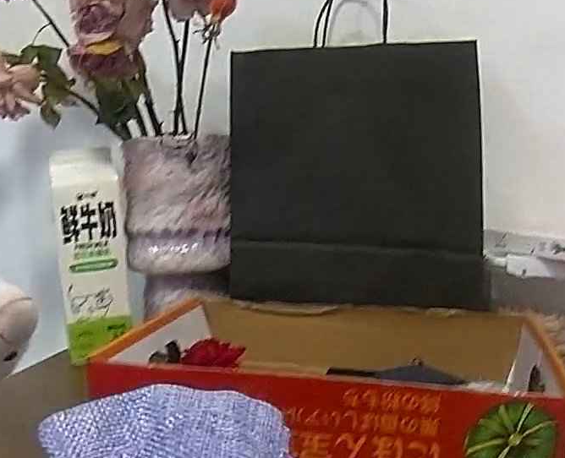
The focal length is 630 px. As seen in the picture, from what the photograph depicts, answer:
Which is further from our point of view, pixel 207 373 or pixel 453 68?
pixel 453 68

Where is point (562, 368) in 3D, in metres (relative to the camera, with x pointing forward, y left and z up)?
(0.392, -0.192, -0.084)

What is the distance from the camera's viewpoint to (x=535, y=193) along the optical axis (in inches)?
25.93

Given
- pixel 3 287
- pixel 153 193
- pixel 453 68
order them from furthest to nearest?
pixel 153 193, pixel 453 68, pixel 3 287

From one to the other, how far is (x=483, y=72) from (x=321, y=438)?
0.47m

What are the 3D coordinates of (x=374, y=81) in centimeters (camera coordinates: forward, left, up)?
(58.9, -8.9, 14.3)

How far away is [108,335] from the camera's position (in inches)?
25.60

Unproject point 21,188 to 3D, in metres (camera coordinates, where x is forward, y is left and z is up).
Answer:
(0.845, 0.364, 0.070)

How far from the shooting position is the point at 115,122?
2.172 feet

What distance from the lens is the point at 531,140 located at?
0.66 m

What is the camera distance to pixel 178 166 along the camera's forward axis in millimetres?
638

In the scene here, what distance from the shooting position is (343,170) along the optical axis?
60.5 cm

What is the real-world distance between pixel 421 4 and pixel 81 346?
1.761ft

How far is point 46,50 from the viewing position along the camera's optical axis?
65.6cm

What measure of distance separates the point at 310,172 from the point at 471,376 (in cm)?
24.6

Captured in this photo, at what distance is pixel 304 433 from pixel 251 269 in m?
0.28

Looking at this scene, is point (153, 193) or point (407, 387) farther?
point (153, 193)

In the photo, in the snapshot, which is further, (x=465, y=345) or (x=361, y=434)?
(x=465, y=345)

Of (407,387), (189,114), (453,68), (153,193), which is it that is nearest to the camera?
(407,387)

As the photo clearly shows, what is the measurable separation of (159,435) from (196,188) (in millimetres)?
526

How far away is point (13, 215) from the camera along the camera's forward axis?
85.2cm

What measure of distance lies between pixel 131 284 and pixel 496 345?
39.6 cm

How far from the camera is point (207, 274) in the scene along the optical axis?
65.8cm
